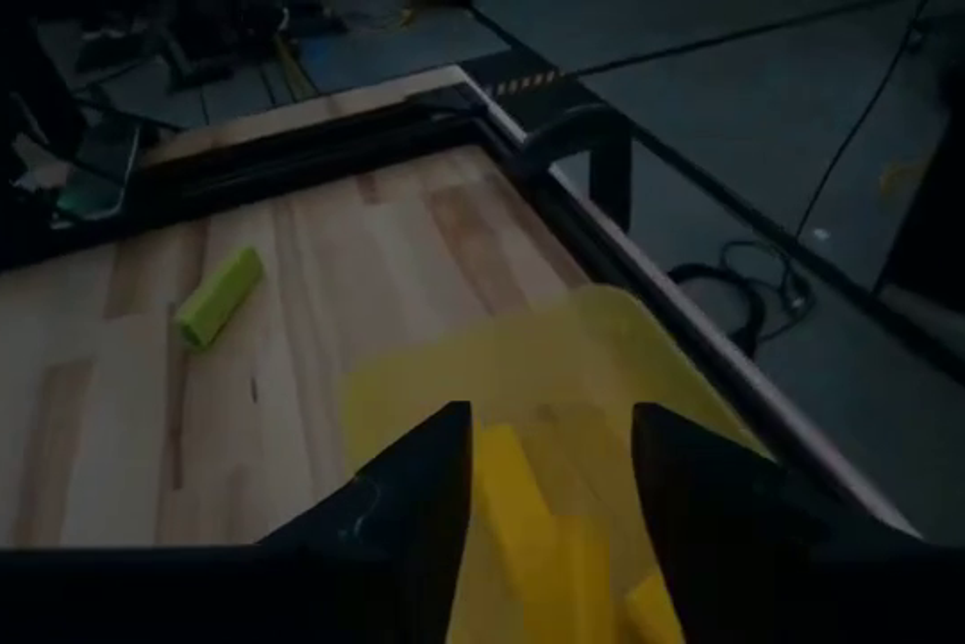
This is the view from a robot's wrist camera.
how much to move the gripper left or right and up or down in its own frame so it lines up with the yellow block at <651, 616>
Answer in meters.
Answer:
The sideways and vertical offset from the gripper's axis to the yellow block at <651, 616> is 0.042 meters right and 0.108 meters down.
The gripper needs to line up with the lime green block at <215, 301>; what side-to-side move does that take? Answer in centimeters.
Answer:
18.0 centimeters left to line up with the lime green block at <215, 301>.
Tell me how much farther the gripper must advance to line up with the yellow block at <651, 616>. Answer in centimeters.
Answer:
5.6 centimeters or so.
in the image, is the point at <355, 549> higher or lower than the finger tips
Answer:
The point at <355, 549> is lower in the image.
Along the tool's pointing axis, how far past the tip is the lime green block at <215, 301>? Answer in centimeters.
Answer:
23.0 centimeters more.
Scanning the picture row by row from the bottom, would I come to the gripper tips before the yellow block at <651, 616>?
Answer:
No.
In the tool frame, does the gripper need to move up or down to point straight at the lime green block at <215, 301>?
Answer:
In the tool frame, pointing straight at the lime green block at <215, 301> requires the gripper to move down.
